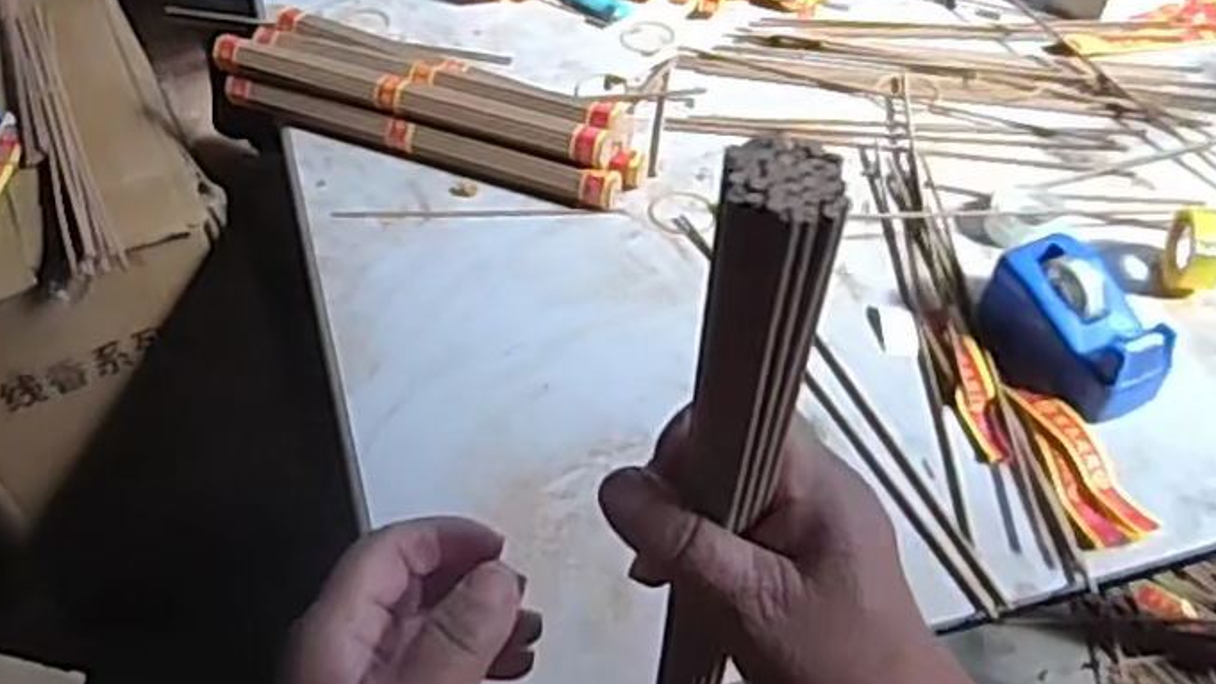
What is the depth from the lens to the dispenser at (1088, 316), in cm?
62.6
